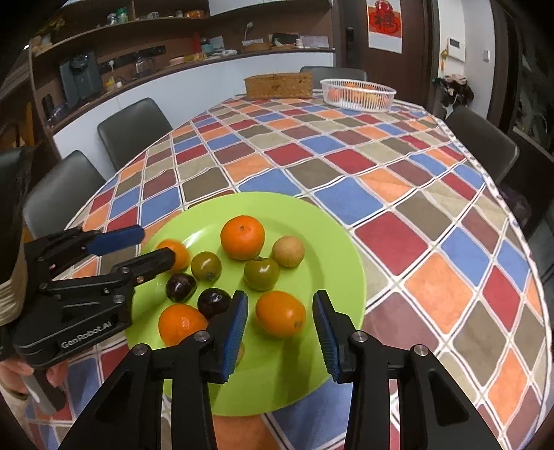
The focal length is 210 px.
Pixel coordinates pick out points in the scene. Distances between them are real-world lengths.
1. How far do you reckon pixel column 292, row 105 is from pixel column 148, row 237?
58.3cm
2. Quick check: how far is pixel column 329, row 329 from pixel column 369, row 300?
9.6cm
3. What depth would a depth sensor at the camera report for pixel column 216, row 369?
6.3cm
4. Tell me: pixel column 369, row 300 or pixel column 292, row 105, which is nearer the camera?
pixel column 369, row 300
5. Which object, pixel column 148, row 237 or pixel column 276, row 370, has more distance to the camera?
pixel column 148, row 237
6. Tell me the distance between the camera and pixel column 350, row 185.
27.2cm
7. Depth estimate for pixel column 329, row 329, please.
8.6cm
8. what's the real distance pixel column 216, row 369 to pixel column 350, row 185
26.7cm
